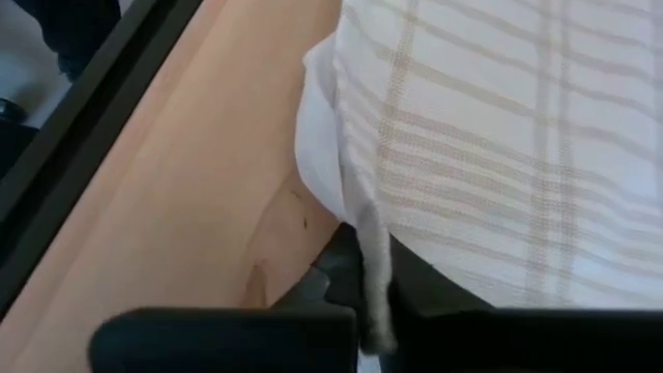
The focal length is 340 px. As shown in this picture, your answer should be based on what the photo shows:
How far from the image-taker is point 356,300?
61 millimetres

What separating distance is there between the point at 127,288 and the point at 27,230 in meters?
0.028

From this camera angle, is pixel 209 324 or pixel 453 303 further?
pixel 453 303

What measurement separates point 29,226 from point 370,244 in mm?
86

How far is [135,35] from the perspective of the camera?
0.323 ft

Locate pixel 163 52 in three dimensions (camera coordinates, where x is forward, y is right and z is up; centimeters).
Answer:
(9.9, -5.0, 4.0)

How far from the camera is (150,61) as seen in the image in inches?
3.85

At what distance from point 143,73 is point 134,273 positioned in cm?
5.6

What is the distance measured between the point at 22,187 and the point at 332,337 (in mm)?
92

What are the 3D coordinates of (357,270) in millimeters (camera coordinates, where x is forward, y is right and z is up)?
(74, 6, -19)

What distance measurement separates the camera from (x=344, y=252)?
0.082m

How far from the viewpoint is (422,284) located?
0.219ft

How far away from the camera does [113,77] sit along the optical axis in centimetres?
9.4

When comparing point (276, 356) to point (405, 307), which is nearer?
point (276, 356)

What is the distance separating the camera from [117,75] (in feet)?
0.311

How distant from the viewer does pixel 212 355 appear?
0.114ft

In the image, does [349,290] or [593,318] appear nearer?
[593,318]
